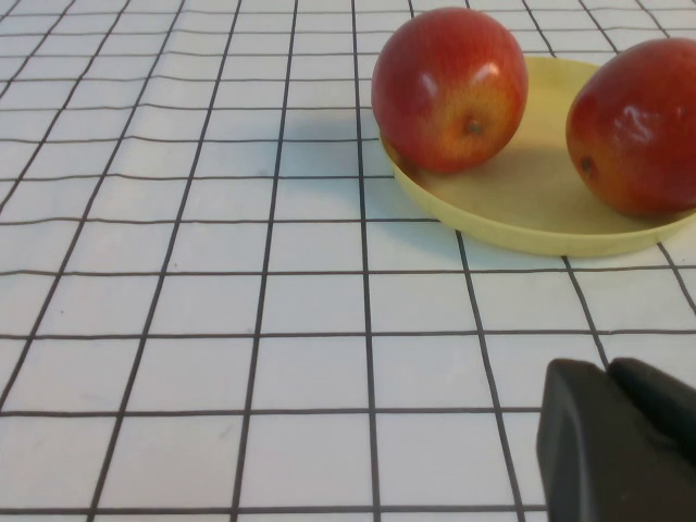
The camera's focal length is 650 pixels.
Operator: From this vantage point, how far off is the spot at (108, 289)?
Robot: 31.1 cm, roughly.
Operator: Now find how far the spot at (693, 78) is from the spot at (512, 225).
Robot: 9.5 cm
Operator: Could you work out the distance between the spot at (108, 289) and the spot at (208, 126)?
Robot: approx 15.2 cm
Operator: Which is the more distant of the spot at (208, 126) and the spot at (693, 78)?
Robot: The spot at (208, 126) is deeper.
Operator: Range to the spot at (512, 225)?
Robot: 30.6 cm.
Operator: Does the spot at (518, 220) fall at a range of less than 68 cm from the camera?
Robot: yes
